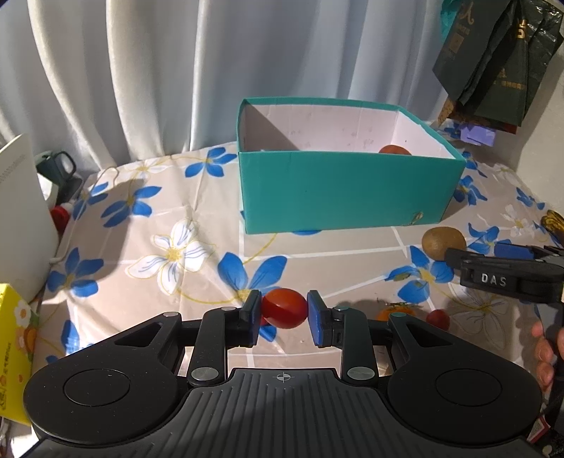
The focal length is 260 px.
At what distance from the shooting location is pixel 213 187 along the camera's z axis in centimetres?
39.0

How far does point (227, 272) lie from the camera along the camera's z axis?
0.912 ft

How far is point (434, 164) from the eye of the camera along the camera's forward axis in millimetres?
269

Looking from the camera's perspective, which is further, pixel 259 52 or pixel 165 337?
pixel 259 52

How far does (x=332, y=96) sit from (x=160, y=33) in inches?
14.73

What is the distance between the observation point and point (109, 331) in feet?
0.691

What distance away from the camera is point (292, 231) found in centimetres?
32.4

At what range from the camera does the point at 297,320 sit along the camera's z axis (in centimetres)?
13.4

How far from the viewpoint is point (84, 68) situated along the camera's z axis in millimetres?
298

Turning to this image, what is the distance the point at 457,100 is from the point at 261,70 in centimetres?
38.4

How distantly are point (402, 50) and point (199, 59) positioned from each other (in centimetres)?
43.8

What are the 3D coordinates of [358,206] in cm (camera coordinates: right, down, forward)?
(9.1, -2.7, 30.4)

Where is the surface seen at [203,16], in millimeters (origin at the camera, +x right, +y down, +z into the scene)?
(-122, -331, 299)

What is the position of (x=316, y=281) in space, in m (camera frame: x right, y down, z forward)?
(0.036, 0.055, 0.271)

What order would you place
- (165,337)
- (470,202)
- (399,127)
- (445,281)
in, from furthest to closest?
(399,127) > (470,202) > (445,281) > (165,337)

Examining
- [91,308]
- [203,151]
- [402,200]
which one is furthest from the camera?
[203,151]

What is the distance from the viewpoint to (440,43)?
17.56 inches

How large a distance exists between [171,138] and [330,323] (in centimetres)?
46.8

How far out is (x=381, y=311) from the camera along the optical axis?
23.9 cm

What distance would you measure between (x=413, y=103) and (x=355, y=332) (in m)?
0.701

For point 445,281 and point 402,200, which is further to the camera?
point 402,200

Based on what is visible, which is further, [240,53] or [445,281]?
[240,53]

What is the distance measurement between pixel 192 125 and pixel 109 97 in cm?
17.4
